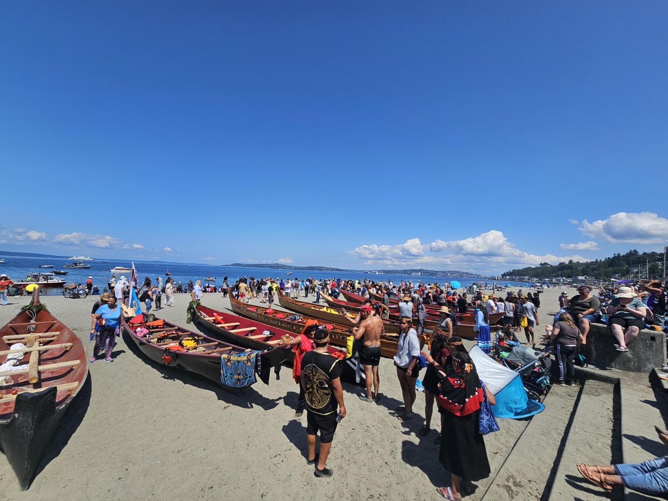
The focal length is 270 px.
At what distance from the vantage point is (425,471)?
398 cm

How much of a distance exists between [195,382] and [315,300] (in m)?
17.6

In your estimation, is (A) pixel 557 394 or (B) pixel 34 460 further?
(A) pixel 557 394

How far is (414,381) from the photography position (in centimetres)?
514

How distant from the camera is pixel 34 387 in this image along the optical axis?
525cm

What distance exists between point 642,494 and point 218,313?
39.3 ft

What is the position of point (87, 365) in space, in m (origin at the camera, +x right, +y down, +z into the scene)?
(-6.09, 2.83, 6.79)

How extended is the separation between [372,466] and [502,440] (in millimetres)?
2368

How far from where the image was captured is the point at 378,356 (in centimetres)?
567

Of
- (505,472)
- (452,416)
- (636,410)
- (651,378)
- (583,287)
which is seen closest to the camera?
(452,416)

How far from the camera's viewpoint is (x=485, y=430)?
3070mm

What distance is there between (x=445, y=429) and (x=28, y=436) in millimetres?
5330

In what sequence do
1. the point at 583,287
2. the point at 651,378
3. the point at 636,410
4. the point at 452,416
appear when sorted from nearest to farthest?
1. the point at 452,416
2. the point at 636,410
3. the point at 651,378
4. the point at 583,287

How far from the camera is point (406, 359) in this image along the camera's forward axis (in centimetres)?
488

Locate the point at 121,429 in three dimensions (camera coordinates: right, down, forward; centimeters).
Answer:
(-385, 324, 497)

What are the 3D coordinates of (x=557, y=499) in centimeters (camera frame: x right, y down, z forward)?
(242, 269, 297)

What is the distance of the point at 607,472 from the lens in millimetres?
3027

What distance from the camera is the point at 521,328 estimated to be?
12922 millimetres

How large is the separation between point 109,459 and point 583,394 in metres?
8.38

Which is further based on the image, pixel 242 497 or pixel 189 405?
pixel 189 405

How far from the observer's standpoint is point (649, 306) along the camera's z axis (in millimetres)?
10188

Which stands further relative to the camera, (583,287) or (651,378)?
(583,287)

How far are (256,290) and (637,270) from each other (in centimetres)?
10329
